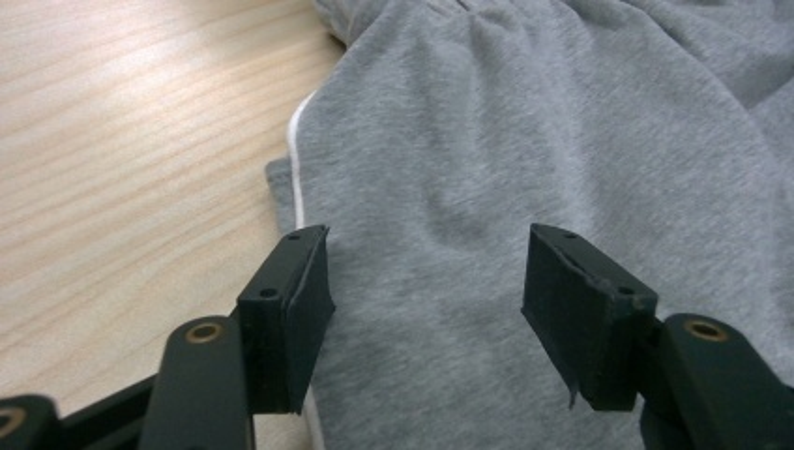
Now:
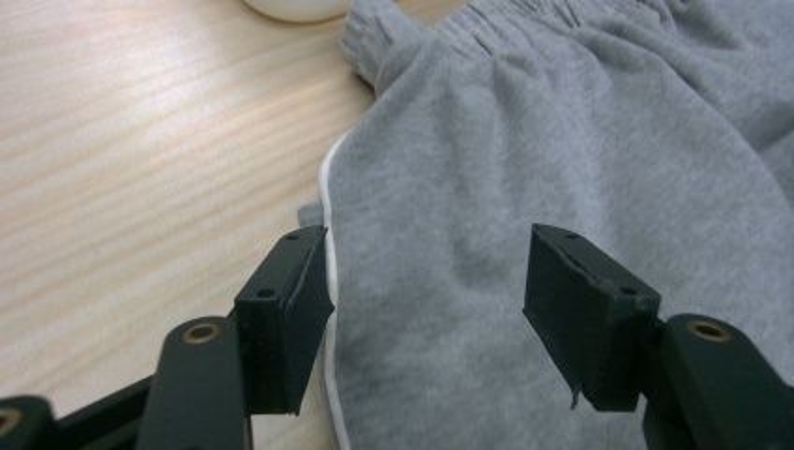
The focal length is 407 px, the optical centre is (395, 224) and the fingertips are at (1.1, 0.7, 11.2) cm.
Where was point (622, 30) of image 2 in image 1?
out of view
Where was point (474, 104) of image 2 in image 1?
[448, 55]
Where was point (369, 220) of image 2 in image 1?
[338, 174]
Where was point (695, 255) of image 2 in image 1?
[676, 205]
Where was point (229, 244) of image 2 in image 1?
[196, 204]
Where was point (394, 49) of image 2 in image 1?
[364, 1]
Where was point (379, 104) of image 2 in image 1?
[348, 54]
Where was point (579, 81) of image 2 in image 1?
[560, 39]
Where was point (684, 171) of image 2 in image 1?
[666, 123]
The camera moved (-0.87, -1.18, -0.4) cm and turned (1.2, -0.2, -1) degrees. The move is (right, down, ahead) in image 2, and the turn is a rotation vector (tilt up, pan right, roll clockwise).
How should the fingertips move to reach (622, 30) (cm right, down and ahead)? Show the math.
In image 1: out of view, so can't triangulate
Estimated depth ≈ 18.6 cm
Right of the camera = (x − centre x) × depth / focal length = (622 − 395) × 18.6 / 407 = 10.4 cm
Down from the camera = (y − centre y) × depth / focal length = (30 − 224) × 18.6 / 407 = -8.9 cm
Offset = (right, down, depth) − fingertips = (10.4, -8.9, 18.6) − (1.1, 0.7, 11.2) = (9.3, -9.6, 7.4) cm
Between the fingers? no
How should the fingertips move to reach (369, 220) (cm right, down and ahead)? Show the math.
In image 1: (338, 174)
Lens distortion: small
With the camera's turn undone = (338, 174) rotated by (-1.2, 0.2, 1) degrees = (340, 182)
Parallax in y = 182 − 220 = -38 px
Pixels from centre = 182 − 224 = -42 px
Depth = (focal length × move down − pixels from centre × move ahead) / parallax = (407 × (-1.18) − (-42) × (-0.4)) / (-38) = (-480.26 − 16.8) / (-38) = -497.06 / (-38) = 13.1 cm
Right of the camera = (x − centre x) × depth / focal length = (369 − 395) × 13.1 / 407 = -0.8 cm
Down from the camera = (y − centre y) × depth / focal length = (220 − 224) × 13.1 / 407 = -0.1 cm
Offset = (right, down, depth) − fingertips = (-0.8, -0.1, 13.1) − (1.1, 0.7, 11.2) = (-1.9, -0.8, 1.9) cm
Between the fingers? no
